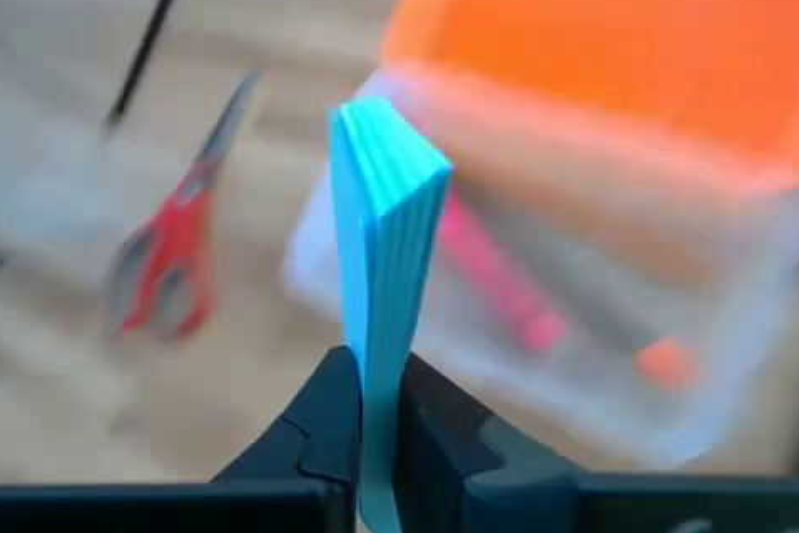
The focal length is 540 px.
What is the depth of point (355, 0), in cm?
35.2
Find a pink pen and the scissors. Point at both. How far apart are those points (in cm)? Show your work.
Pink pen: pixel (505, 286), depth ≈ 29.8 cm
Scissors: pixel (161, 294), depth ≈ 35.8 cm
Offset in the image plane ≈ 20.7 cm
Depth offset = 35.8 - 29.8 = 6.0 cm
Straight-line distance = sqrt(offset in the image plane^2 + depth offset^2) = sqrt(20.7^2 + 6.0^2) = 21.6 cm
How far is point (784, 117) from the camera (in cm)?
27.0
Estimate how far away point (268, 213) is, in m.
0.346
